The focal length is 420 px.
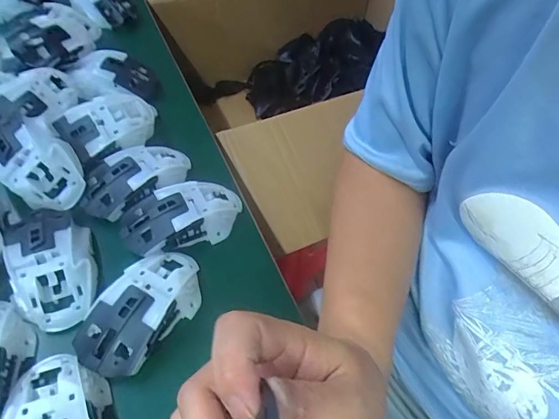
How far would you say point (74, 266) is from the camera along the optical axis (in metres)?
0.348

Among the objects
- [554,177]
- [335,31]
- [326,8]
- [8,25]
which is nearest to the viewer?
[554,177]

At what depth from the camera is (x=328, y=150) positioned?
612 millimetres

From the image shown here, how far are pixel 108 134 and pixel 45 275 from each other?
15.5 centimetres

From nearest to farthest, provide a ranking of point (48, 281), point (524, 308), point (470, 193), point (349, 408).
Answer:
1. point (349, 408)
2. point (470, 193)
3. point (524, 308)
4. point (48, 281)

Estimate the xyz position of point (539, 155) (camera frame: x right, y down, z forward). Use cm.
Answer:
(14.5, -3.0, 23.4)

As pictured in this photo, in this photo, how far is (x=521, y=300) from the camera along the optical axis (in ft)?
1.005

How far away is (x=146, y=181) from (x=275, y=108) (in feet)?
1.624

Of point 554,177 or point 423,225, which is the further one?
point 423,225

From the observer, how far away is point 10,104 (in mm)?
441

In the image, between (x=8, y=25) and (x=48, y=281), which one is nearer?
(x=48, y=281)

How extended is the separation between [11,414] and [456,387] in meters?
0.322

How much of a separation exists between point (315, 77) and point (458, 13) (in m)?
0.616

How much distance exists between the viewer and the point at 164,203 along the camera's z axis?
0.385 meters

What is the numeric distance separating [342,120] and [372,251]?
31.0 cm

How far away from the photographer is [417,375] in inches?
14.95

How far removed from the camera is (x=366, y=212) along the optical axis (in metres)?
0.353

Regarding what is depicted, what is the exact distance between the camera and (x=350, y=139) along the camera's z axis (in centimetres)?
37.9

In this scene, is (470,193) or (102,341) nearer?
(470,193)

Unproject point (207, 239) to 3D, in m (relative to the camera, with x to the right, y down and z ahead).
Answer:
(-0.069, 0.029, 0.403)

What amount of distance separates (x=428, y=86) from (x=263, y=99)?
59.1cm

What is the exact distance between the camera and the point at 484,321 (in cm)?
31.4

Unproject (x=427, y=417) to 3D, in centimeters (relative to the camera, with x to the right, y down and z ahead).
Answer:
(13.2, 18.6, 37.5)
